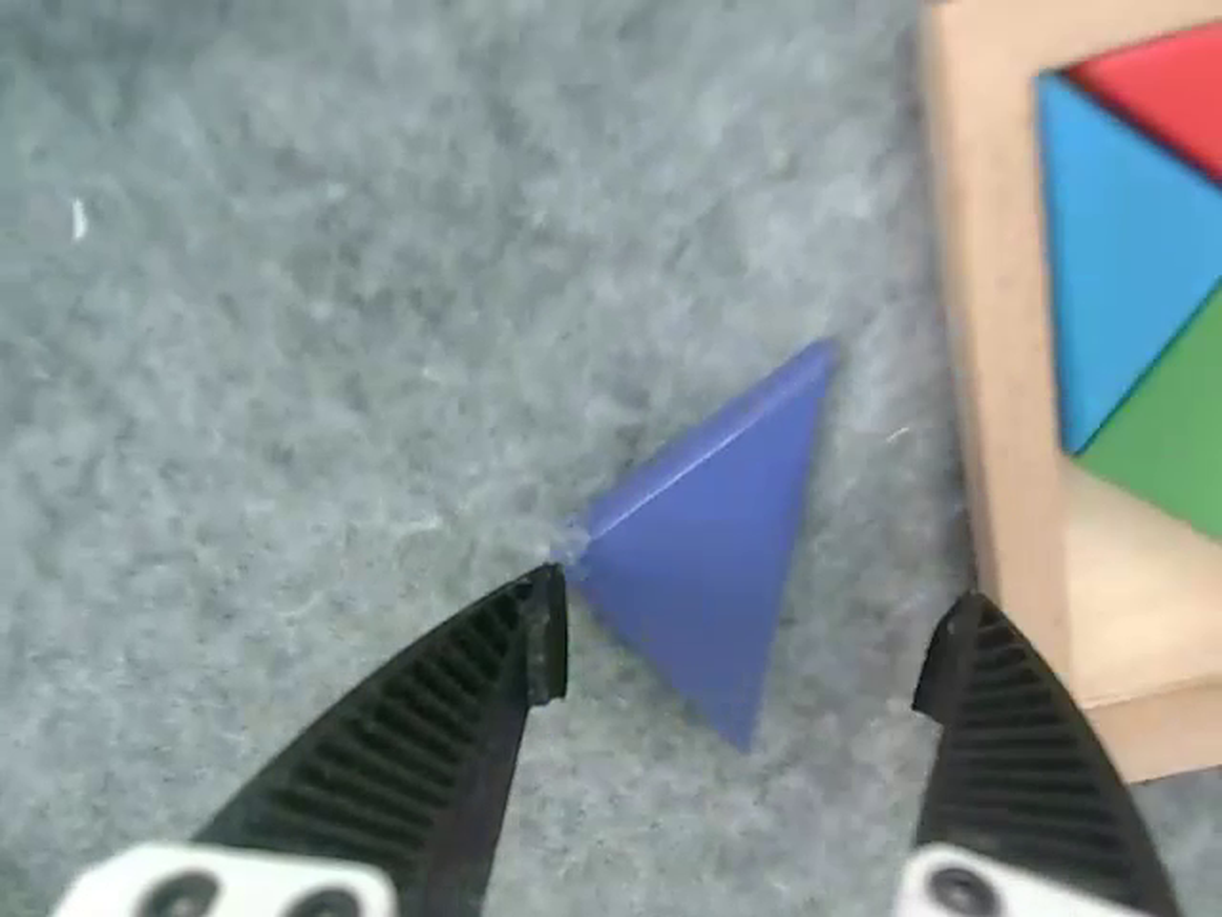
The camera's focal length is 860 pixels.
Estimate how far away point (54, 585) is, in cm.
13.5
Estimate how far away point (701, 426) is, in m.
0.125
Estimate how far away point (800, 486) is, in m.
0.117
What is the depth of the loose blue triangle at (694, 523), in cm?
12.2
